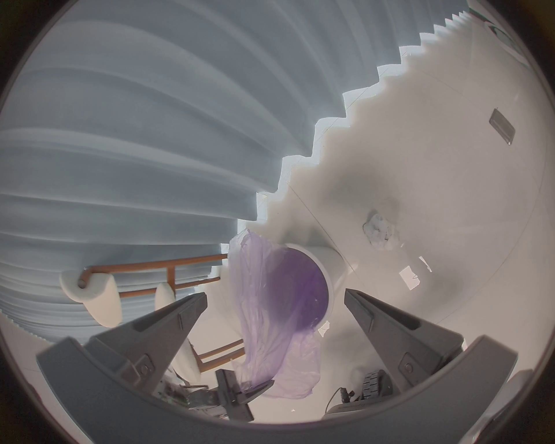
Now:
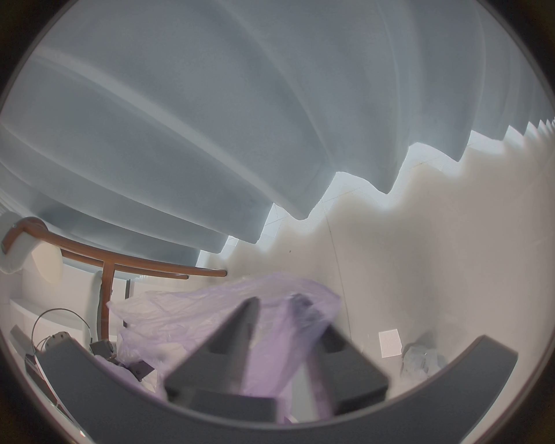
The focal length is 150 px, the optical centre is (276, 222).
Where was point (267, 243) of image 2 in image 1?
[264, 216]
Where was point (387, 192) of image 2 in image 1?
[310, 156]
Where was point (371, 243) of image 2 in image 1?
[315, 184]
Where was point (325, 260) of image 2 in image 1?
[297, 205]
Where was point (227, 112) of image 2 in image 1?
[224, 154]
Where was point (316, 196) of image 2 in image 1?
[276, 175]
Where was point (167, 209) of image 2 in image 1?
[204, 210]
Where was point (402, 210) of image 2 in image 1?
[324, 160]
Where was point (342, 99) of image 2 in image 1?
[264, 129]
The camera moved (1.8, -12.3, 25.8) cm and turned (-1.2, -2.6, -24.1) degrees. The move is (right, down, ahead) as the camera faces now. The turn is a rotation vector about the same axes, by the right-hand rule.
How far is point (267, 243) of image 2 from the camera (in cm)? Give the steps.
In image 1: (264, 216)
Lens distortion: small
With the camera's turn undone = (264, 216) rotated by (1.2, 2.6, 24.1) degrees = (275, 210)
Shift in y = 210 - 243 = -33 px
Pixels from centre = 210 - 222 = -12 px
Depth = (focal length * move down - pixels from centre * move ahead) / shift = (150 * (-12.3) - (-12) * 25.8) / (-33) = (-1845 - (-309.6)) / (-33) = -1535.4 / (-33) = 46.5 cm
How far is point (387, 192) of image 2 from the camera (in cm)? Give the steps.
In image 1: (310, 156)
Lens distortion: too large to triangulate
Depth by eye ~ 27.4 cm
